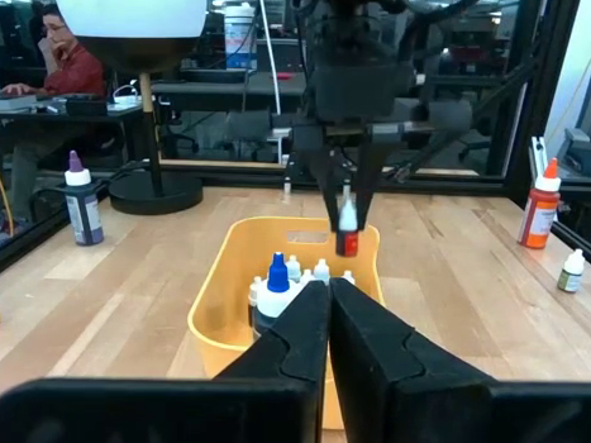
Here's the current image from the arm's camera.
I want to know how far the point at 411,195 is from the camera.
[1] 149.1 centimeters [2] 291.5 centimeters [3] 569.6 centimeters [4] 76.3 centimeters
[4] 76.3 centimeters
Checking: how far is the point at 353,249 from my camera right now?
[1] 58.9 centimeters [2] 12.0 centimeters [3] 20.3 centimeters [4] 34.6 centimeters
[4] 34.6 centimeters
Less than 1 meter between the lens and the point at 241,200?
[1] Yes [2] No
[1] Yes
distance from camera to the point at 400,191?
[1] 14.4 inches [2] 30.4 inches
[2] 30.4 inches
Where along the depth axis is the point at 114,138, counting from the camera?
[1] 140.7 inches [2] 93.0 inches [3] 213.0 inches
[2] 93.0 inches
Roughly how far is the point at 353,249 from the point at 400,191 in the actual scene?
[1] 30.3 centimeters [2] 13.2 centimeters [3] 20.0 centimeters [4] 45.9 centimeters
[4] 45.9 centimeters
